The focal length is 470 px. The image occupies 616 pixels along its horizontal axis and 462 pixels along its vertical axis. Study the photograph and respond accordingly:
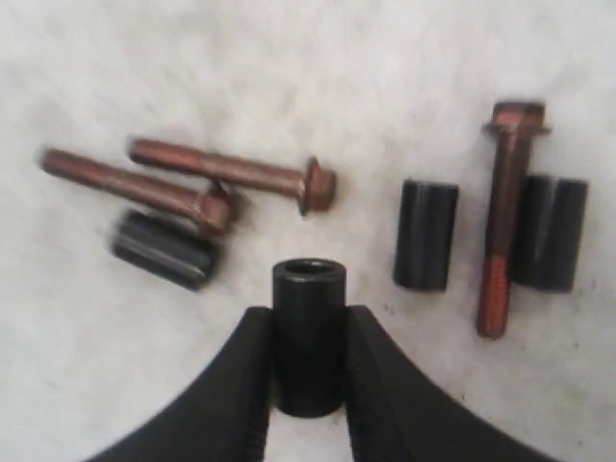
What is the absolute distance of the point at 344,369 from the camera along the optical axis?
0.111 meters

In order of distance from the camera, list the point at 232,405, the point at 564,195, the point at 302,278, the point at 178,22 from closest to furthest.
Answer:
the point at 232,405, the point at 302,278, the point at 564,195, the point at 178,22

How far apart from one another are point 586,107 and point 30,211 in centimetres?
20.2

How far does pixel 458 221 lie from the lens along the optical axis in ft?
0.539

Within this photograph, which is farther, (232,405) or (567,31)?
(567,31)

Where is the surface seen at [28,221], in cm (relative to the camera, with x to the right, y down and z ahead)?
(-10.8, 0.4, 18.4)

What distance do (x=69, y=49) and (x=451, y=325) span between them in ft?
0.554

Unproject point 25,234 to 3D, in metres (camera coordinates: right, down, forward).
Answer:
(-0.110, 0.009, 0.184)

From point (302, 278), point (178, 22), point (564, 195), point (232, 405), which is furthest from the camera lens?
point (178, 22)

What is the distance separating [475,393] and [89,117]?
172 mm

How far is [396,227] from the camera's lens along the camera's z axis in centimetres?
16.7

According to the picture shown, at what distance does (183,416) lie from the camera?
2.78 inches

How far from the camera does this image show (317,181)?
0.155 m

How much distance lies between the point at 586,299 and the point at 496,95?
76 millimetres

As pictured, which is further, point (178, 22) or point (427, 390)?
point (178, 22)

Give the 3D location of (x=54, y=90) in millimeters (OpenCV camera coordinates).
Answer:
(-93, -44, 174)

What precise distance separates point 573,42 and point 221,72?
0.379ft

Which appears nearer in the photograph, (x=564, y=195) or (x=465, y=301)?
(x=564, y=195)

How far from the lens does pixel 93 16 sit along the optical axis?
16.7 centimetres

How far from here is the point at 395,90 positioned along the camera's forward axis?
0.160 m

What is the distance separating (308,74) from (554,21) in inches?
3.15

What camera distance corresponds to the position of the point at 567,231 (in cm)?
14.5

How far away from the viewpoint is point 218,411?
72 millimetres
